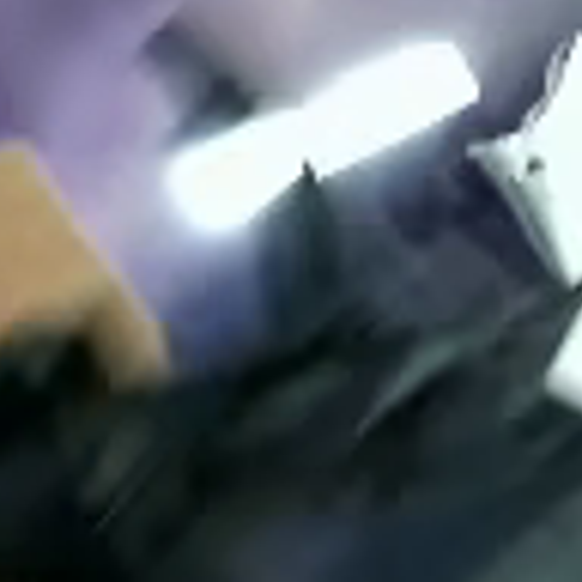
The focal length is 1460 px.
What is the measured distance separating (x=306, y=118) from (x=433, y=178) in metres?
0.094

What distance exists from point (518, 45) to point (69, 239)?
39.7 centimetres

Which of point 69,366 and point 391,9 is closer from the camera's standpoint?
point 69,366

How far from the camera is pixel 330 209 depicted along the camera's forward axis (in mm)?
772

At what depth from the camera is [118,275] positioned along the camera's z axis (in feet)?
2.179

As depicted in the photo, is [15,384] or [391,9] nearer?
[15,384]

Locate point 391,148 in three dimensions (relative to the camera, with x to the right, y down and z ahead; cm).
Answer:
(5.5, -7.8, 82.2)

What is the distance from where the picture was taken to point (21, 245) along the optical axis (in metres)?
0.633

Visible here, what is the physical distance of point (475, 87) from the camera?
35.18 inches

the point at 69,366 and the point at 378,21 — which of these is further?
the point at 378,21

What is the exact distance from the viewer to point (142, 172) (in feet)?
2.283

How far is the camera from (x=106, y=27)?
0.714 metres

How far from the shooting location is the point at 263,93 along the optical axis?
2.526 ft

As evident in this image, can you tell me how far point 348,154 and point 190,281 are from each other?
14.9 centimetres

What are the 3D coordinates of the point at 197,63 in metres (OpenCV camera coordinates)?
(-0.047, -0.113, 0.744)

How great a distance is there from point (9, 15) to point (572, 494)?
40.9 centimetres

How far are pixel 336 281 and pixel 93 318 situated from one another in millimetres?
160

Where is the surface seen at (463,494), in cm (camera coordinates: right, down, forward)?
(9.3, 10.9, 77.6)

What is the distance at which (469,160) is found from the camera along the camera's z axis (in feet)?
2.841

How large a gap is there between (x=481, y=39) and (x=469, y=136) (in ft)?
0.252

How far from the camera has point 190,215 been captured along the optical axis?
70.6cm
